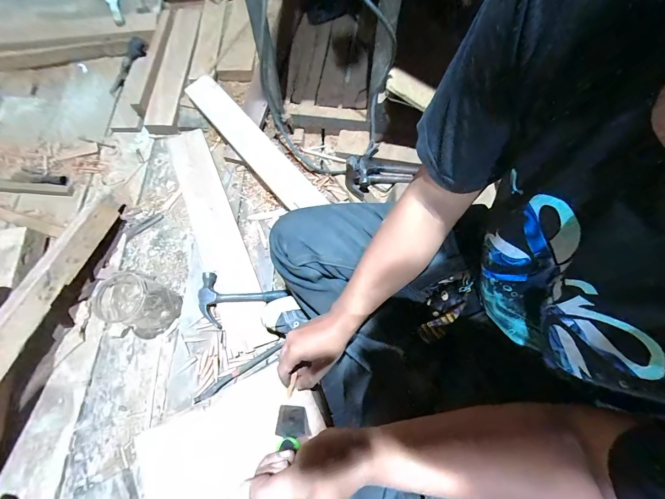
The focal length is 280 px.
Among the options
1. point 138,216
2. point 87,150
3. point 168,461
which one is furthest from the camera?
point 87,150

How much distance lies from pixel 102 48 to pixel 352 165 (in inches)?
39.49

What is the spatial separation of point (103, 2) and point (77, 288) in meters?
0.996

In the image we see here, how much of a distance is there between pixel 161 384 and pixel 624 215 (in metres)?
0.793

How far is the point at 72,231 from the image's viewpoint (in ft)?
2.171

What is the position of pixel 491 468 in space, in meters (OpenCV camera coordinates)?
(0.138, 0.190, 0.245)

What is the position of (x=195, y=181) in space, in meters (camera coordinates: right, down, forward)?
(-0.385, -0.192, 0.795)

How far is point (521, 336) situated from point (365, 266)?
0.683 ft

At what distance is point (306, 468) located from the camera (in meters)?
0.220

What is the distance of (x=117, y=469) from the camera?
574 millimetres

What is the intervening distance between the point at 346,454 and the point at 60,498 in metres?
0.713

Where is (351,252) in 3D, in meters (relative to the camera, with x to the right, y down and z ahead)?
(0.030, 0.006, 0.454)

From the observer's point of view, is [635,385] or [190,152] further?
[190,152]

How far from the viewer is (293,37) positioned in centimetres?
93.5

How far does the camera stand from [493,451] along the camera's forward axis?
25.2cm

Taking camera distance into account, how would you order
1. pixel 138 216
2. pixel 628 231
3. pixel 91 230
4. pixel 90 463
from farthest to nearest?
pixel 138 216 → pixel 91 230 → pixel 90 463 → pixel 628 231

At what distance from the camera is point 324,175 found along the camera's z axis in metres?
0.804

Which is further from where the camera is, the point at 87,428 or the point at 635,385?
the point at 87,428

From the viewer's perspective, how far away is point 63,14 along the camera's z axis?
3.155 ft

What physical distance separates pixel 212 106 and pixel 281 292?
2.027 ft

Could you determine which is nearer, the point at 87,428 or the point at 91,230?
the point at 87,428

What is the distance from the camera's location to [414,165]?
0.779 metres

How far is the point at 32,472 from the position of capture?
587mm
